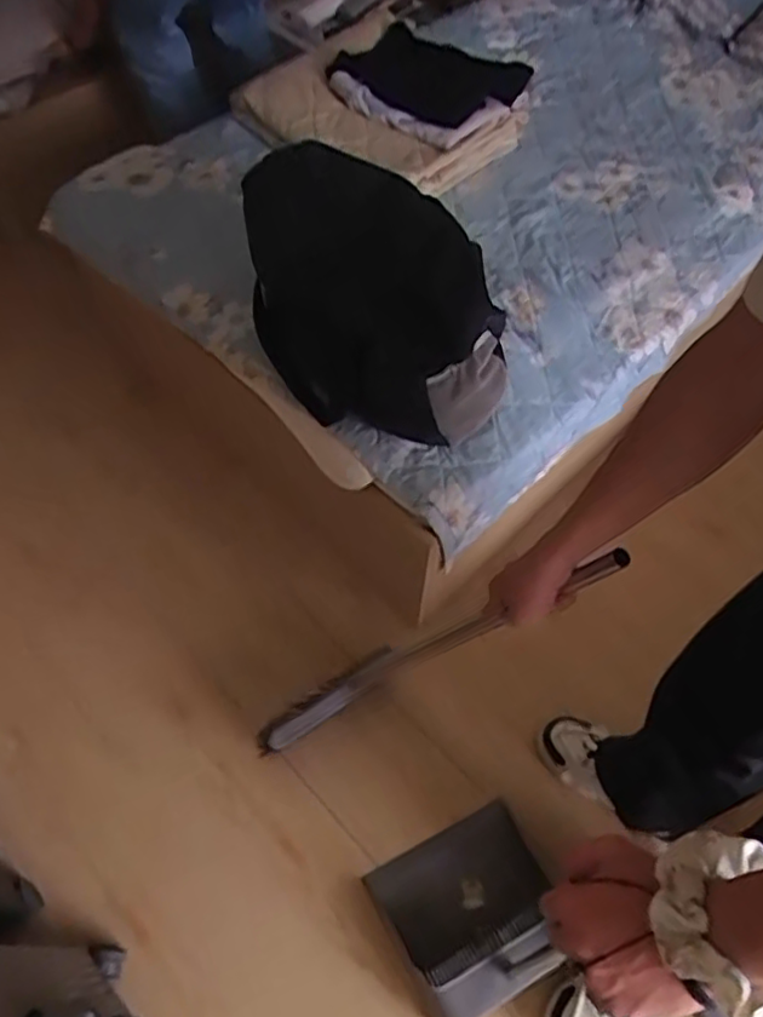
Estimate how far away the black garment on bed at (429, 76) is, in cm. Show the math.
Edges: (343, 52), (507, 106)
Physical span ~ 32.8 cm
Span in pixels = sqrt((507 - 343)**2 + (106 - 52)**2) = 173 px
Focal length ~ 710 px
Depth = focal length * physical span / span in pixels = 710 * 32.8 / 173 = 134.6 cm
